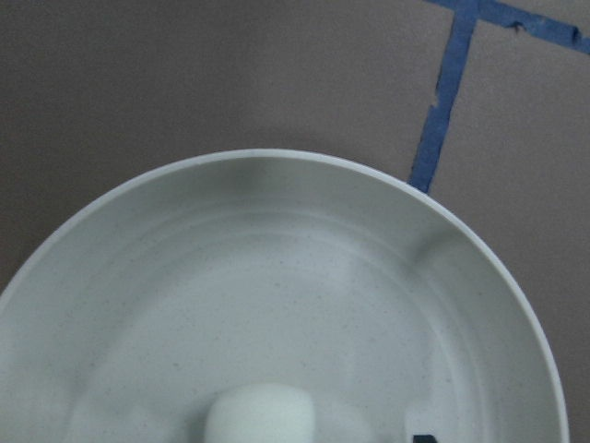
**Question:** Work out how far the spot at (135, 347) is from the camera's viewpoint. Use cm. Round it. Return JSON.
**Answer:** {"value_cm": 17}

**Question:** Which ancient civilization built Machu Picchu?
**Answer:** Machu Picchu was built by the Inca.

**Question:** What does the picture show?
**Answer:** A pale round dish with a smooth white object in it sits on a grey-brown surface marked with blue tape.

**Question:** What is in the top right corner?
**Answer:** It is blue tape stuck to the surface.

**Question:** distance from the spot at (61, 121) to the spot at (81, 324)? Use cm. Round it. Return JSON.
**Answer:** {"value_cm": 8}

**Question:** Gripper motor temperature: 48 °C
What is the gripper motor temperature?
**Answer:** 48 °C

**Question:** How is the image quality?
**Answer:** Dim and somewhat blurry.

